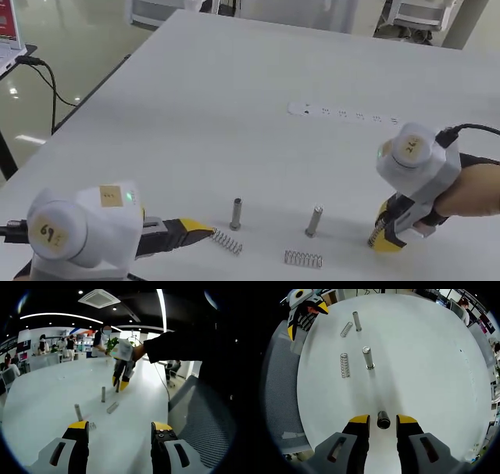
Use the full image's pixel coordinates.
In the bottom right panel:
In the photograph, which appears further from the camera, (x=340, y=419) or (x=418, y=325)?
(x=418, y=325)

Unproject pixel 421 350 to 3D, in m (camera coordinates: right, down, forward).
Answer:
(0.100, -0.071, 0.171)

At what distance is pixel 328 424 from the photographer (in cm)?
12.6

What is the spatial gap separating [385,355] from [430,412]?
0.152 m

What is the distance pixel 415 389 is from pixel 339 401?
0.488ft

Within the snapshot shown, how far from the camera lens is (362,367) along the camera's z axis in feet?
0.516

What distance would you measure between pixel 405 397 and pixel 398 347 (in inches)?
4.26

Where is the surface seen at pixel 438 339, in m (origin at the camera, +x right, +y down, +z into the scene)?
(0.188, -0.132, 0.188)

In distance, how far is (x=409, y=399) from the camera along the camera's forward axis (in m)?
0.142

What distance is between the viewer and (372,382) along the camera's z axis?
0.491ft

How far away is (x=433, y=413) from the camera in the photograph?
0.134 m

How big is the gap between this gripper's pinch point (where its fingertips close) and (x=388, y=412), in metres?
0.015

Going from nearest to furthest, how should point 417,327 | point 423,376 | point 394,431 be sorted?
1. point 394,431
2. point 423,376
3. point 417,327

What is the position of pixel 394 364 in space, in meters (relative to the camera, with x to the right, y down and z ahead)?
(0.030, -0.031, 0.159)

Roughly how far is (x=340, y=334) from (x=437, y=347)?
10.99 inches

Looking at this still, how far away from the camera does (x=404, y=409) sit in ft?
0.452

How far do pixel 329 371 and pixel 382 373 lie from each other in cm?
11.9

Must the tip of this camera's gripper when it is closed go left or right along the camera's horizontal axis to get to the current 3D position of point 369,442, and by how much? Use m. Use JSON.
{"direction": "left", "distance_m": 0.024}

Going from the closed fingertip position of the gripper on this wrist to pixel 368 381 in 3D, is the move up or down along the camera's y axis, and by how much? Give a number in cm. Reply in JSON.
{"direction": "up", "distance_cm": 5.9}

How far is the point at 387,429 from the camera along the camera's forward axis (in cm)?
12.8

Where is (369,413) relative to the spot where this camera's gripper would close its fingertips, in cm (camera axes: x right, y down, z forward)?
(-2.3, -0.3, 1.0)

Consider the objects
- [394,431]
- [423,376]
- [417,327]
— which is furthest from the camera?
[417,327]

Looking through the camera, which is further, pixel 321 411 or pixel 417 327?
pixel 417 327

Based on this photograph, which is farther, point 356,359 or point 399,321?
point 399,321

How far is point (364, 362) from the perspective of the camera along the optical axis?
0.160 meters

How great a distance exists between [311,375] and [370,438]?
0.659 ft

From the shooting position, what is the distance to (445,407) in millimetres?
137
